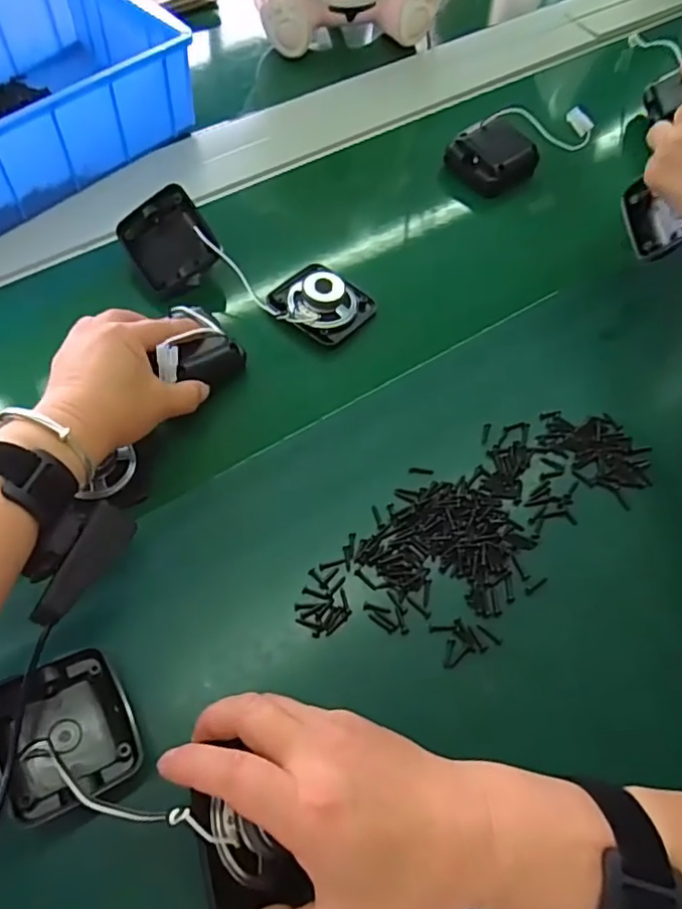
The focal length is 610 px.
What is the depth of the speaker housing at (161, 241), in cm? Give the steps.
Edges: (143, 202), (198, 285)
Real size ≈ 8.1 cm
Apparent size = √((198 - 143)² + (285 - 202)²) = 100 px
Distance = focal length · real size / apparent size = 610 · 8.1 / 100 = 49.4 cm
